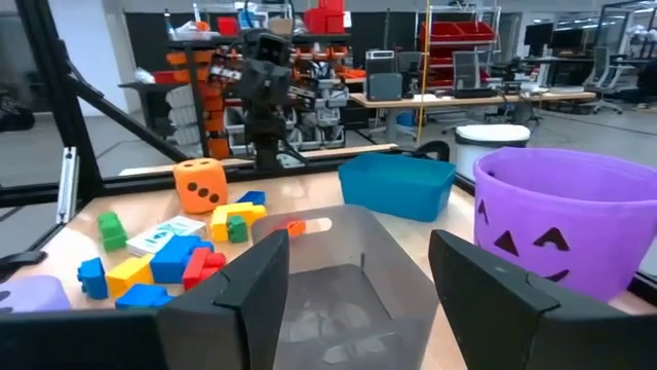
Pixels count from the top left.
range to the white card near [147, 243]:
45.8 cm
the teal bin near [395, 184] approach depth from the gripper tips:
40.4 cm
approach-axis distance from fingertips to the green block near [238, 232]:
33.2 cm
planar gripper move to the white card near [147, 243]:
26.7 cm to the left, 18.0 cm down
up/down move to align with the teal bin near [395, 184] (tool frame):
12.9 cm down
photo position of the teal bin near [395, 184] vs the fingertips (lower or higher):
Higher
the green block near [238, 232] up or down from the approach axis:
Down
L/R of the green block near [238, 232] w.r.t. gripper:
Left
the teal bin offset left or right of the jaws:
9.3 cm to the right
